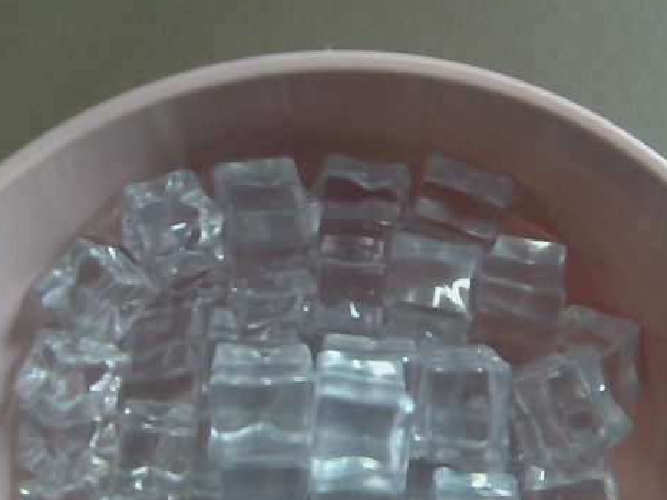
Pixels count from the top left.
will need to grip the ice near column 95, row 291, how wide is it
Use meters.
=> 0.023 meters
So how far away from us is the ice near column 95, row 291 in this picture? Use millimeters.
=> 159 millimeters
